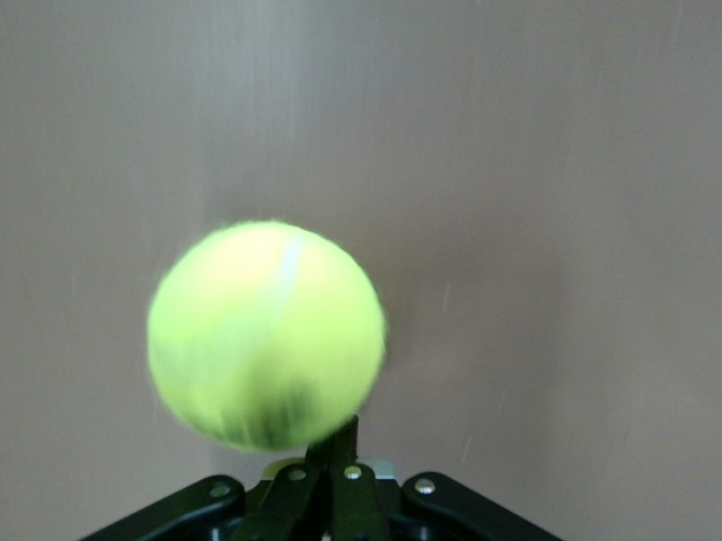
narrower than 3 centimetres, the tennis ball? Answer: No
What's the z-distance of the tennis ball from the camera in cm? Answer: 13.5 centimetres
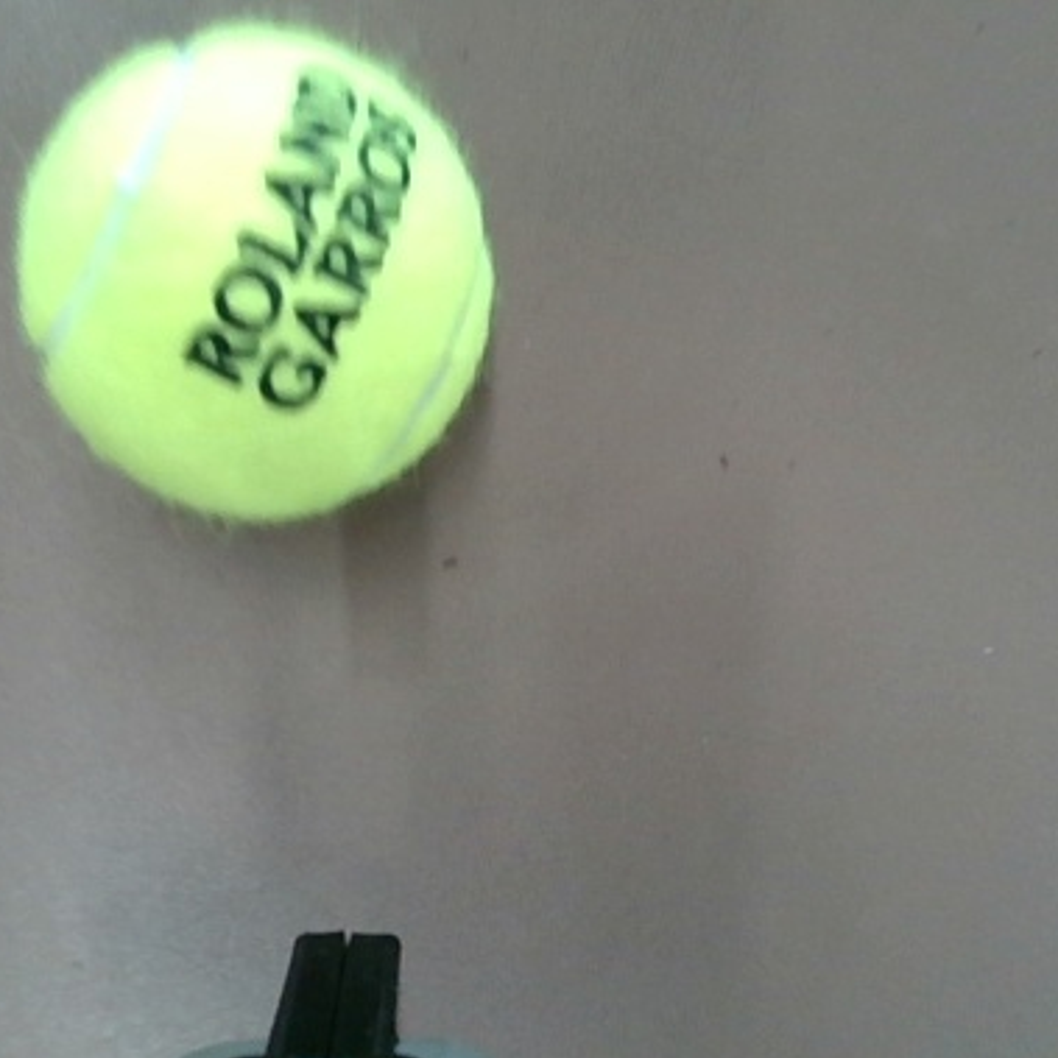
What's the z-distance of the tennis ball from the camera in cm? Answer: 13.2 centimetres
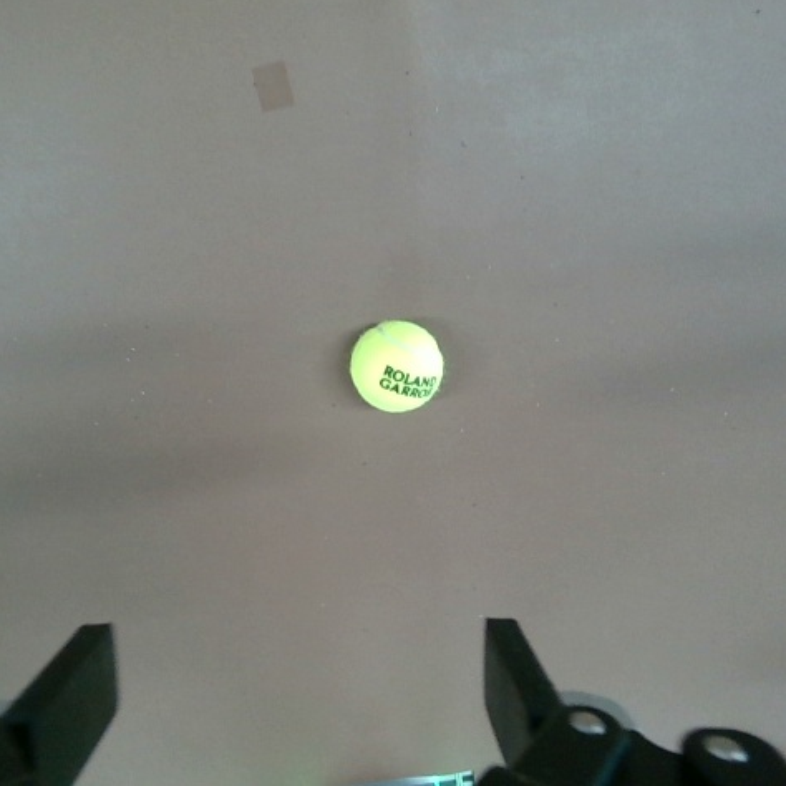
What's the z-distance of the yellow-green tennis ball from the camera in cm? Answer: 45.2 centimetres
